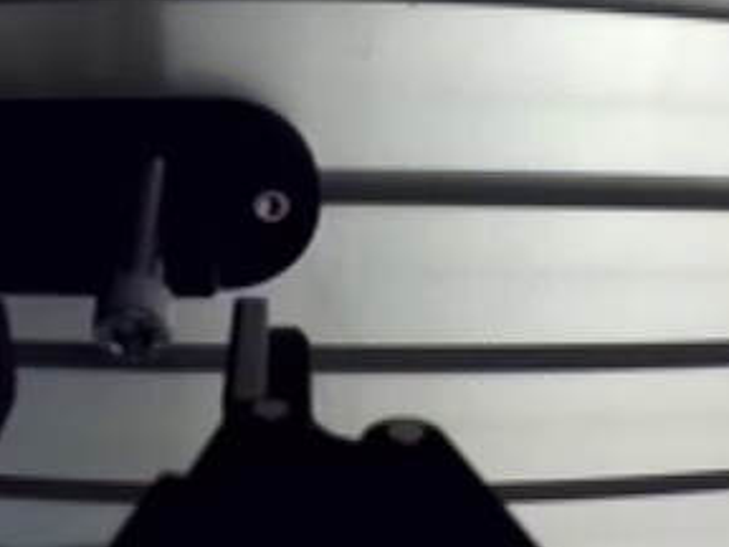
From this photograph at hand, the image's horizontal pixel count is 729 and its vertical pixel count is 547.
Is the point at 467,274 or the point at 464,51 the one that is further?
the point at 467,274

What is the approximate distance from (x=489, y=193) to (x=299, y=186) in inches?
1.94

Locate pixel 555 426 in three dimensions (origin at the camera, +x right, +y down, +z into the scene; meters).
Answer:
(0.055, 0.044, 0.272)

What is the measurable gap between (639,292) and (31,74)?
0.162m

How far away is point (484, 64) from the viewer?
0.215 meters

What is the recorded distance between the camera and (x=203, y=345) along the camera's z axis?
25.1 centimetres

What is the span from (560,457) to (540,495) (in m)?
0.019

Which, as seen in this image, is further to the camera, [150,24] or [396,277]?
[396,277]

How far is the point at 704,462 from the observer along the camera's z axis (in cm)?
28.4

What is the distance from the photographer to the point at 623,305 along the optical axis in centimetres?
25.2

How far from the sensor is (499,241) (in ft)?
0.787

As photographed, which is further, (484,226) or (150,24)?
(484,226)

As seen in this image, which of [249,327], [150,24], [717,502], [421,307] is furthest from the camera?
[717,502]

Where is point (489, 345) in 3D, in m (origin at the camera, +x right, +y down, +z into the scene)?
(0.034, 0.020, 0.264)

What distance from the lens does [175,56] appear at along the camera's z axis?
209 mm

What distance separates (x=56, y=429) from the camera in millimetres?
261

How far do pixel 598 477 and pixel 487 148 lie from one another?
0.116 metres

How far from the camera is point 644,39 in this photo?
21.4 centimetres

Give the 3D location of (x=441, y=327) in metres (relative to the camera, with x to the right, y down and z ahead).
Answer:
(0.020, 0.014, 0.251)

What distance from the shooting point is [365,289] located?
9.61 inches

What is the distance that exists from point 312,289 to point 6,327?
0.090 metres

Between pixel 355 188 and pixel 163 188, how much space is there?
49 mm

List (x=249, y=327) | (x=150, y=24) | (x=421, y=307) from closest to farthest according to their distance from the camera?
(x=249, y=327) < (x=150, y=24) < (x=421, y=307)
